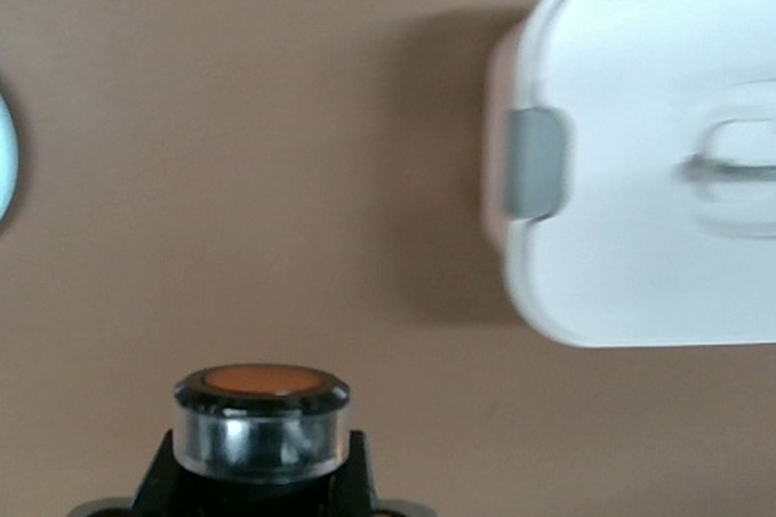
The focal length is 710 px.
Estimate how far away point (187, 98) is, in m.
0.541
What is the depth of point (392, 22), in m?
0.535
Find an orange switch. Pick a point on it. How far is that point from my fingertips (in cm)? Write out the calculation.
Where the fingertips would meet: at (262, 494), depth ≈ 16.4 cm
Orange switch: at (258, 416), depth ≈ 12.7 cm
Ahead = object depth - fingertip depth = 12.7 - 16.4 = -3.7 cm
Right of the fingertips ≈ 0.2 cm
Down from the fingertips ≈ -2.8 cm
Total distance = sqrt(ahead^2 + right^2 + down^2) = sqrt((-3.7)^2 + 0.2^2 + (-2.8)^2) = 4.6 cm
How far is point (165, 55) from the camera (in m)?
0.533
